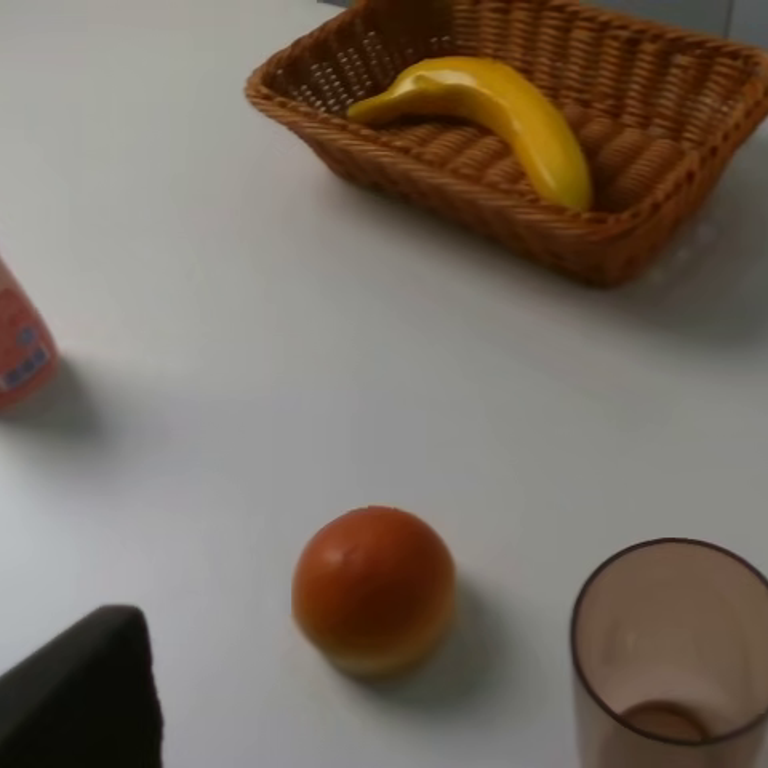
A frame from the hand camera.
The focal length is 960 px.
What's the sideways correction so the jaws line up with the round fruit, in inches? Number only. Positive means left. +1.9
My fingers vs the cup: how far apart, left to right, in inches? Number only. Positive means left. -2.6
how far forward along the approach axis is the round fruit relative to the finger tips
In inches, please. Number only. 8.4
